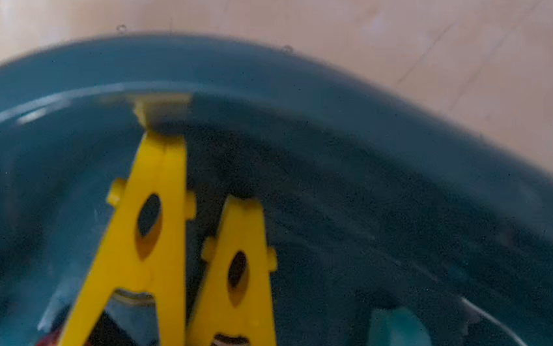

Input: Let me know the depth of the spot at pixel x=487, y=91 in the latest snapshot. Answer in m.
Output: 0.120 meters
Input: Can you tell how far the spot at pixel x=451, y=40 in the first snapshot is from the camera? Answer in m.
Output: 0.118 meters
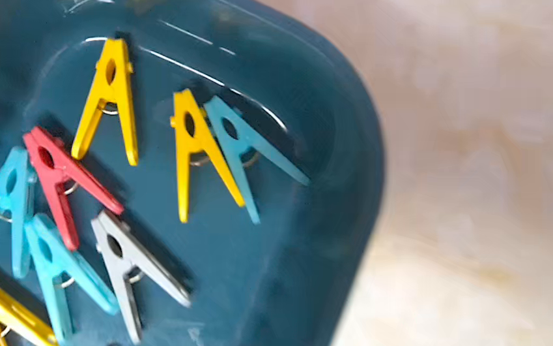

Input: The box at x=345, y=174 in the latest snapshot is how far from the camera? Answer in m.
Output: 0.183 meters
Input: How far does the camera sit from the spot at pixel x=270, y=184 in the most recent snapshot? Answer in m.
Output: 0.216 meters
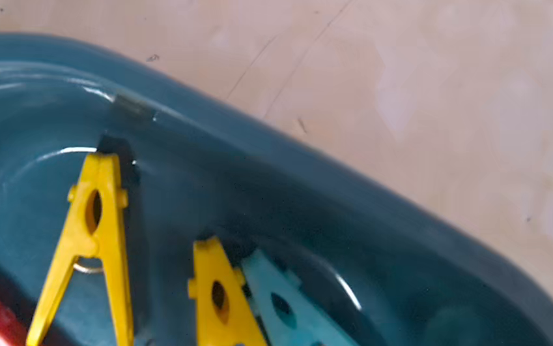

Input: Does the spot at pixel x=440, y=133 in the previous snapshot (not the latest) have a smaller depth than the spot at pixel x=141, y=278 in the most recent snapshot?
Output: no
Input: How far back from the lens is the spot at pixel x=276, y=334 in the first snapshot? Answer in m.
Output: 0.108 meters
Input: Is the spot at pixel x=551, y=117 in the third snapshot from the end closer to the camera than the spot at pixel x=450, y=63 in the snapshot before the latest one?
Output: yes
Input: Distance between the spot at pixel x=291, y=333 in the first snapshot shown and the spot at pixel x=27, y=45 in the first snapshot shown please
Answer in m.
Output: 0.093 meters
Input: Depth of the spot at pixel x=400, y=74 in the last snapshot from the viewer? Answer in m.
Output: 0.159 meters
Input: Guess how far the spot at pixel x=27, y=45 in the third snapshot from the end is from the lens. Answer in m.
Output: 0.100 meters
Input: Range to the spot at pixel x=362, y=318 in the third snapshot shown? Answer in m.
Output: 0.151 meters
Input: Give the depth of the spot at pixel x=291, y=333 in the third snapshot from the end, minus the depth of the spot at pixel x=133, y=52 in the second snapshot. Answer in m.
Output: -0.098 meters
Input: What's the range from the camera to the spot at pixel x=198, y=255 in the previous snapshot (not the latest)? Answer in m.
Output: 0.209 meters
